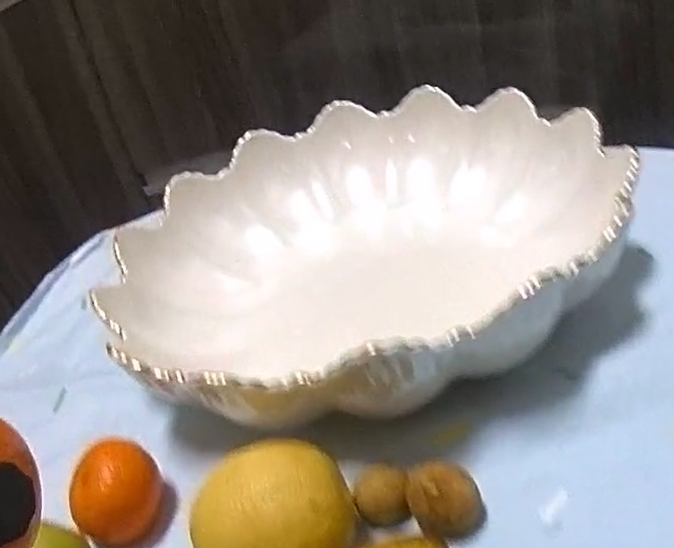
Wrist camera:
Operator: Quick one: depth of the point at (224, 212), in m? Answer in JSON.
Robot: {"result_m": 0.423}
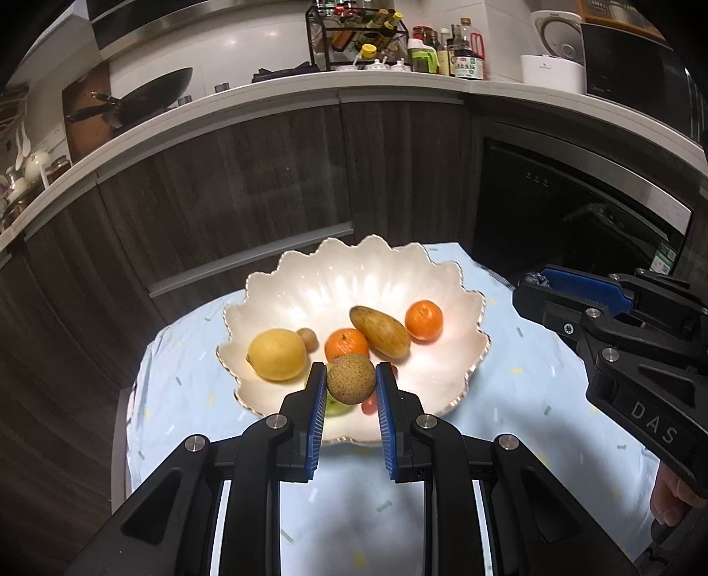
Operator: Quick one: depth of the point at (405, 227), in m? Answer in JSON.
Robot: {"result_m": 0.742}
